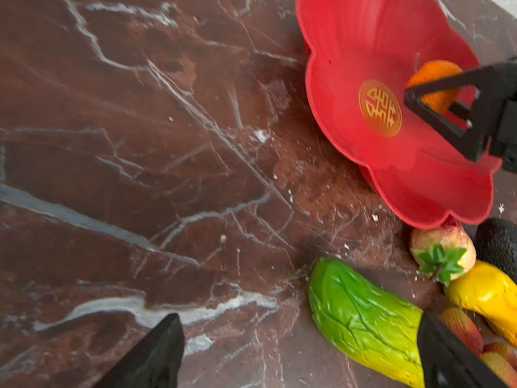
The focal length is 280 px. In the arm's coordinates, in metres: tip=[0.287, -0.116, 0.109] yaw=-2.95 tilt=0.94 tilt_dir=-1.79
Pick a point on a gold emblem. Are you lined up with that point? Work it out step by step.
Gold emblem: at (379, 107)
Where the gripper would land if lowered straight down: (219, 310)
Gap right in the image ≈ 0.150 m
Gap up in the image ≈ 0.178 m
Image right, in the arm's axes = (cos(yaw), sin(yaw)) = (cos(-2.95), sin(-2.95)) = (-0.982, -0.190)
Image up, in the arm's axes = (-sin(yaw), cos(yaw)) = (0.190, -0.982)
Move = gap right × image right + gap up × image up = 0.150 × (-0.982, -0.190) + 0.178 × (0.190, -0.982) = (-0.113, -0.203) m
New position = tip + move = (0.287, -0.116) + (-0.113, -0.203) = (0.174, -0.319) m
Distance to move = √((-0.113)² + (-0.203)²) = 0.232 m
Lined up (within 0.02 m)? 0.232 ≥ 0.02, so no
